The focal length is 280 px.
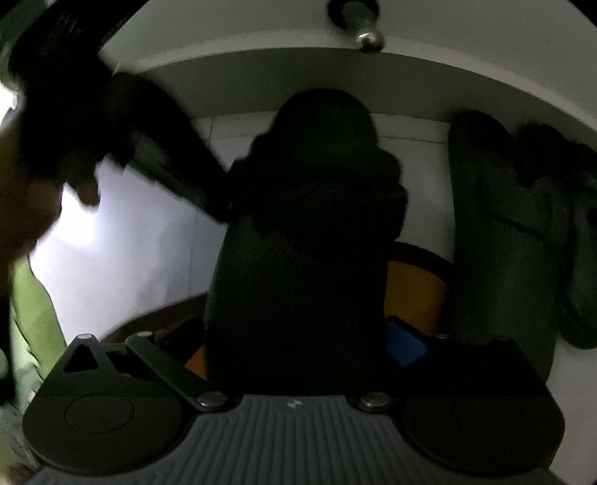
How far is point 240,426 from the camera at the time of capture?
0.158 feet

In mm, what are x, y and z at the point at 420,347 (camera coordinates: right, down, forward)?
(43, 33, 88)

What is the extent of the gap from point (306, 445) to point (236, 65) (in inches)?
10.84

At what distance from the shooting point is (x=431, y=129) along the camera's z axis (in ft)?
0.854

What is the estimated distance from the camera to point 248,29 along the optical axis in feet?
0.574

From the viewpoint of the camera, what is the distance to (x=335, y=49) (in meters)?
0.194

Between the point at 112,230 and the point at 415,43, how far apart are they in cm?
35.0

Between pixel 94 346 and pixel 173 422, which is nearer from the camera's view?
pixel 173 422

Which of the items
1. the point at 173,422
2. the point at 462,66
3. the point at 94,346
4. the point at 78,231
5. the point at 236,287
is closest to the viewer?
the point at 173,422

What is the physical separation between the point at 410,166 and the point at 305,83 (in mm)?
130

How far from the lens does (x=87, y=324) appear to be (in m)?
0.220

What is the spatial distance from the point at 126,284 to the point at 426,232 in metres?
0.281

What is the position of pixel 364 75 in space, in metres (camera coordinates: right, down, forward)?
(0.063, -0.171, 0.221)

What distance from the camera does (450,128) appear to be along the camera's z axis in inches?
9.73

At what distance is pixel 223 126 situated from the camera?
0.862 feet

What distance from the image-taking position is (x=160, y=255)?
0.768ft

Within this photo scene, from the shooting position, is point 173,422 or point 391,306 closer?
point 173,422
